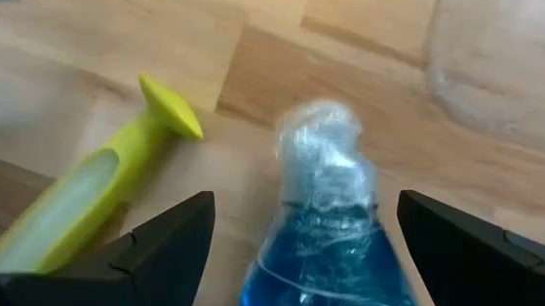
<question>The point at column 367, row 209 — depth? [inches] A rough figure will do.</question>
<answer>5 inches.</answer>
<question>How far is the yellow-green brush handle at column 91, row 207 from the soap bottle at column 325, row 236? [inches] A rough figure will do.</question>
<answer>3 inches.</answer>
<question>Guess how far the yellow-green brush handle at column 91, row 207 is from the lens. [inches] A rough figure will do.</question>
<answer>4 inches.</answer>
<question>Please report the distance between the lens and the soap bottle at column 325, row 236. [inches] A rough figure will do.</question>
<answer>4 inches.</answer>
